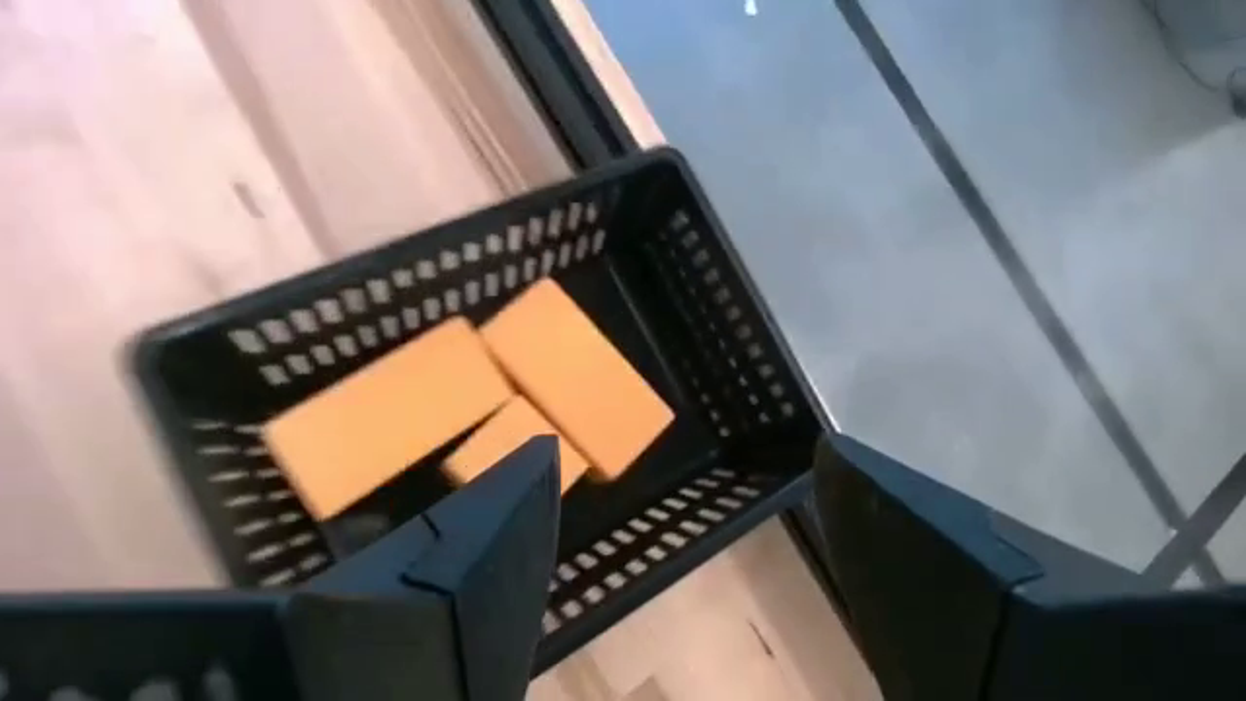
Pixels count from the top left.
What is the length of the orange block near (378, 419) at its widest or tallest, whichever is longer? 60 millimetres
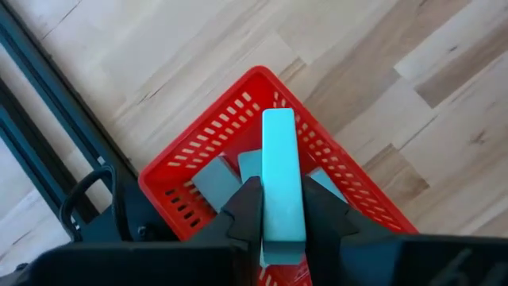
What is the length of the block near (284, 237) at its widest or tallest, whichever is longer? 61 millimetres
